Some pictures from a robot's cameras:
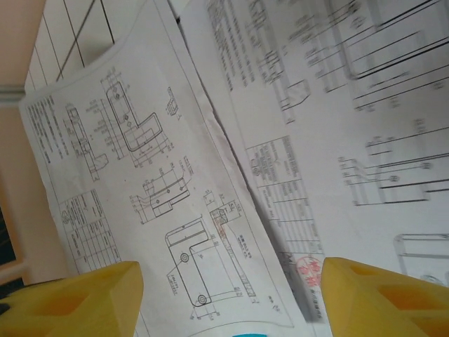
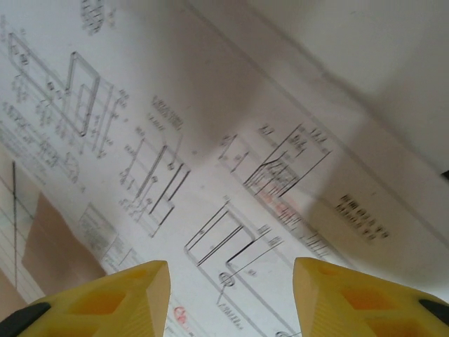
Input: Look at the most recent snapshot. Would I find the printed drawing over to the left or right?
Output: Left.
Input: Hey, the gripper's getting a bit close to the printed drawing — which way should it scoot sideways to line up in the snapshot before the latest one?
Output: Right.
